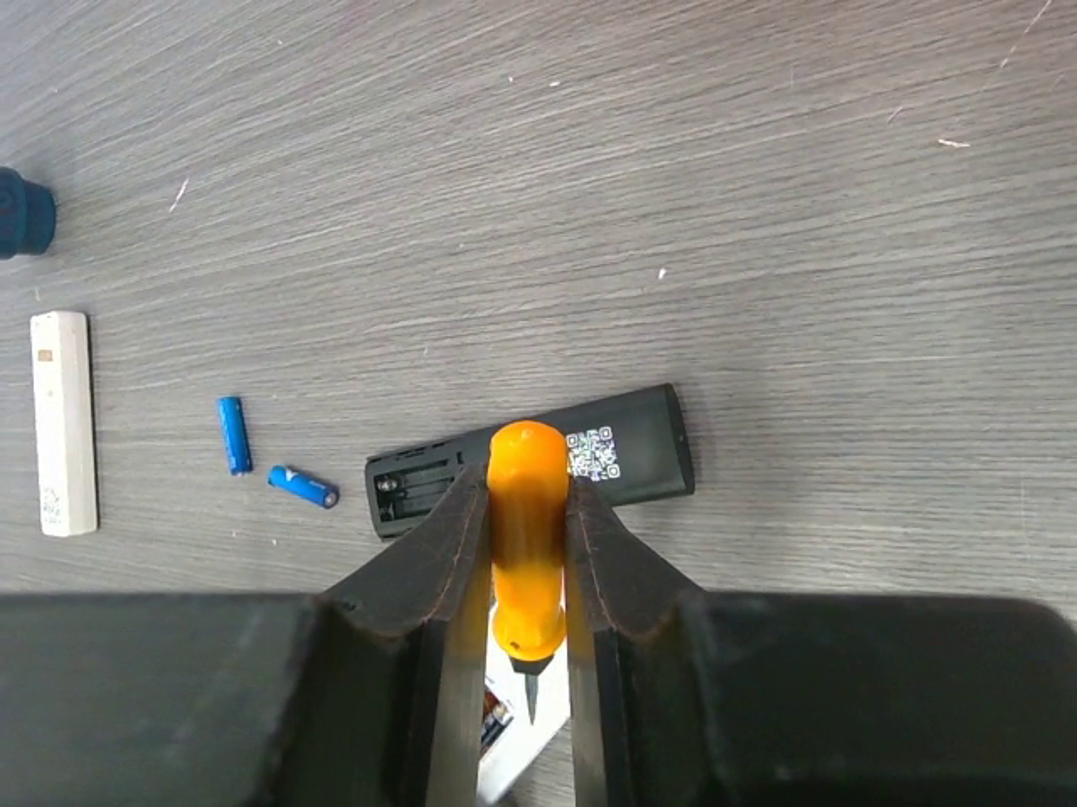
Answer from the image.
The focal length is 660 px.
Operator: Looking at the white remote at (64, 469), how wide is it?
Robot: ~37 mm
